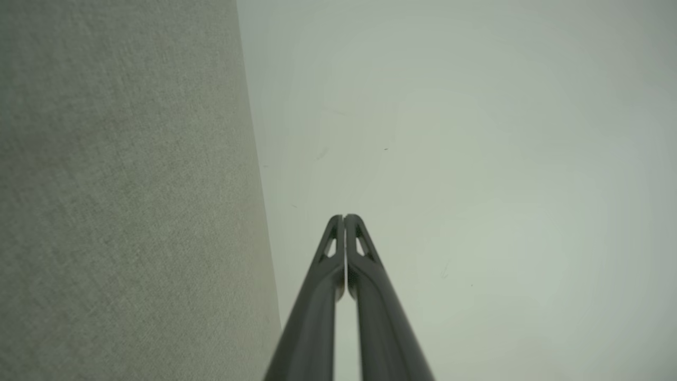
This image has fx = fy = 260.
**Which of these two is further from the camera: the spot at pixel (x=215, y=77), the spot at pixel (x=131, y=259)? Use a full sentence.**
Ranking the spot at pixel (x=215, y=77) and the spot at pixel (x=131, y=259) by depth, the farther comes out as the spot at pixel (x=215, y=77).

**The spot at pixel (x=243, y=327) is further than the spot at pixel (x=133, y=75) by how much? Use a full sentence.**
The depth gap between the spot at pixel (x=133, y=75) and the farther spot at pixel (x=243, y=327) is 7.3 inches.

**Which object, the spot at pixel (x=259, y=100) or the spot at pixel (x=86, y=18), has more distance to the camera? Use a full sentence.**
Between the spot at pixel (x=259, y=100) and the spot at pixel (x=86, y=18), the one lying at greater depth is the spot at pixel (x=259, y=100).

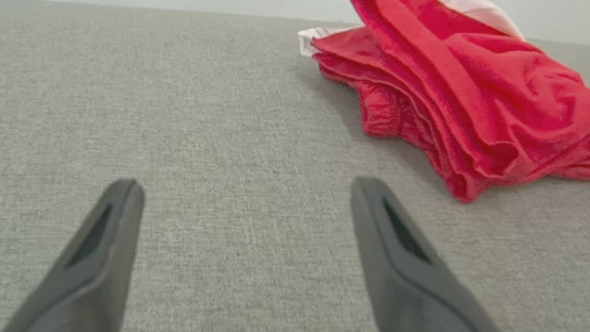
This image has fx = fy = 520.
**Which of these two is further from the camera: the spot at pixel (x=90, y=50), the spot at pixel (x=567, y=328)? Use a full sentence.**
Ranking the spot at pixel (x=90, y=50) and the spot at pixel (x=567, y=328) by depth, the farther comes out as the spot at pixel (x=90, y=50).

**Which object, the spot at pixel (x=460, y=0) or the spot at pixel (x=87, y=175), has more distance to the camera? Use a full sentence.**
Between the spot at pixel (x=460, y=0) and the spot at pixel (x=87, y=175), the one lying at greater depth is the spot at pixel (x=460, y=0).

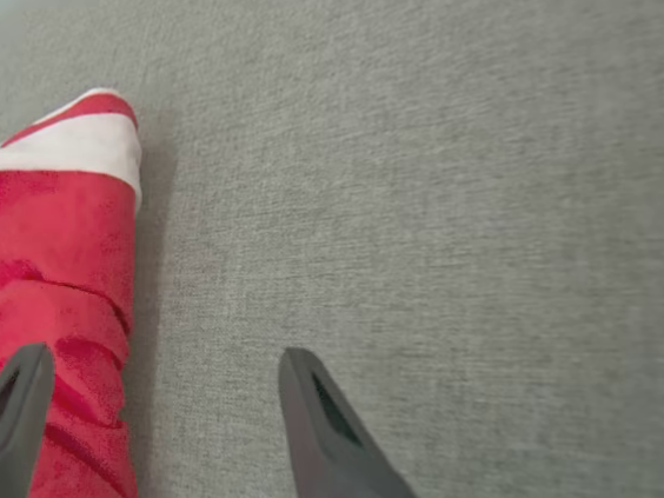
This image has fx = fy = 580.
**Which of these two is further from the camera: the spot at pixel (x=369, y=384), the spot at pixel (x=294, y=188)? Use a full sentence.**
Ranking the spot at pixel (x=369, y=384) and the spot at pixel (x=294, y=188) by depth, the farther comes out as the spot at pixel (x=294, y=188).

